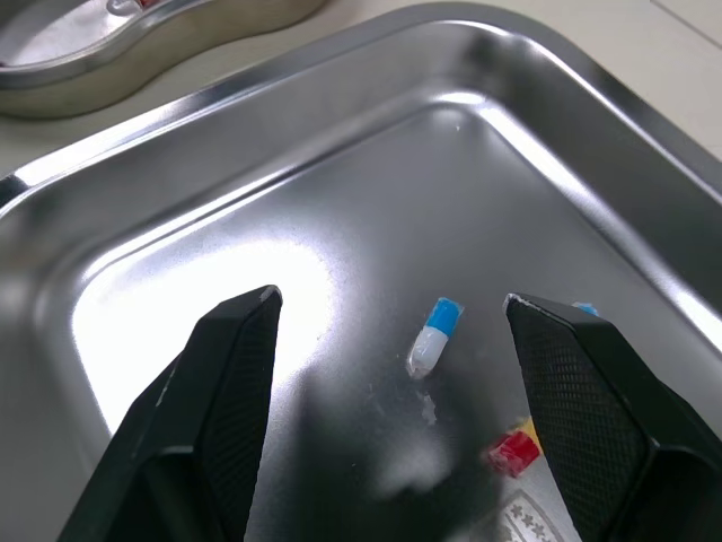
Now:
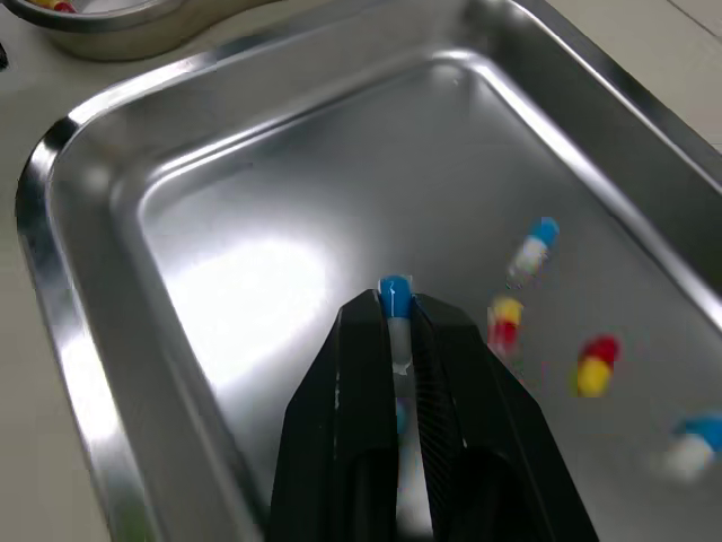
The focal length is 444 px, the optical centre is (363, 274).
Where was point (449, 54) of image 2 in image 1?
[452, 98]
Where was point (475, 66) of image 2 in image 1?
[482, 110]
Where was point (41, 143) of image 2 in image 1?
out of view
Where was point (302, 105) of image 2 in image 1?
[280, 167]
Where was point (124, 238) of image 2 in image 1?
[53, 361]
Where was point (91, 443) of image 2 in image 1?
out of view
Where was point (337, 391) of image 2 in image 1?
on the gripper
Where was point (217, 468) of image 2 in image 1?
out of view
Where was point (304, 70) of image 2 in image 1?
[280, 125]
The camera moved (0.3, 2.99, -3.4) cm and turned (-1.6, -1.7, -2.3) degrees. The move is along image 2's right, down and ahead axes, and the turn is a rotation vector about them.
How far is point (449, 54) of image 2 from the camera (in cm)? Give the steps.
Match in image 1: (452, 98)
Lens distortion: small
Corrected for the turn = (452, 98) rotated by (1.6, 1.7, 2.3) degrees = (474, 86)
Shift in y = 86 - 54 = 32 px
Pixels from centre = 86 - 274 = -188 px
Depth = (focal length * move down - pixels from centre * move ahead) / shift = (444 * 2.99 - (-188) * (-3.4)) / 32 = (1327.56 - 639.2) / 32 = 688.36 / 32 = 21.5 cm
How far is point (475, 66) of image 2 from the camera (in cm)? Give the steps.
Match in image 1: (482, 110)
Lens distortion: small
Corrected for the turn = (482, 110) rotated by (1.6, 1.7, 2.3) degrees = (504, 100)
Shift in y = 100 - 66 = 34 px
Pixels from centre = 100 - 274 = -174 px
Depth = (focal length * move down - pixels from centre * move ahead) / shift = (444 * 2.99 - (-174) * (-3.4)) / 34 = (1327.56 - 591.6) / 34 = 735.96 / 34 = 21.6 cm
